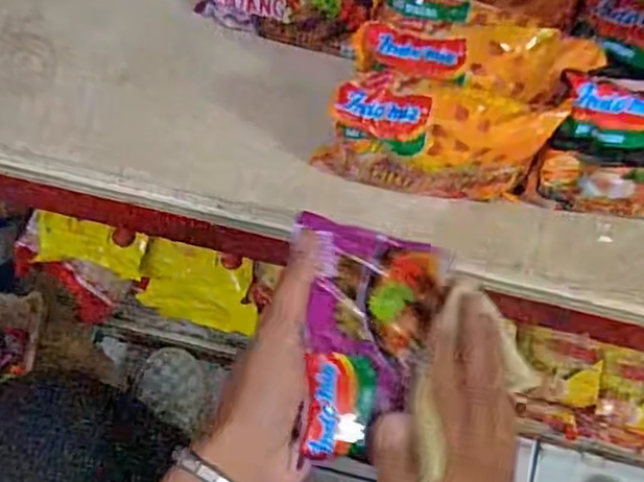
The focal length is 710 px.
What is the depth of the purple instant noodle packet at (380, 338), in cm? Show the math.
Opposite edges: (317, 214), (319, 463)
Physical size ≈ 13.8 cm
Apparent size = √((319 − 317)² + (463 − 214)²) = 249 px
Distance from the camera = focal length × physical size ÷ apparent size = 710 × 13.8 ÷ 249 = 39.3 cm
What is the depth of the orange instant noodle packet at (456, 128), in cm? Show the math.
Opposite edges: (329, 110), (544, 148)
Physical size ≈ 13.8 cm
Apparent size = √((544 − 329)² + (148 − 110)²) = 218 px
Distance from the camera = focal length × physical size ÷ apparent size = 710 × 13.8 ÷ 218 = 44.9 cm
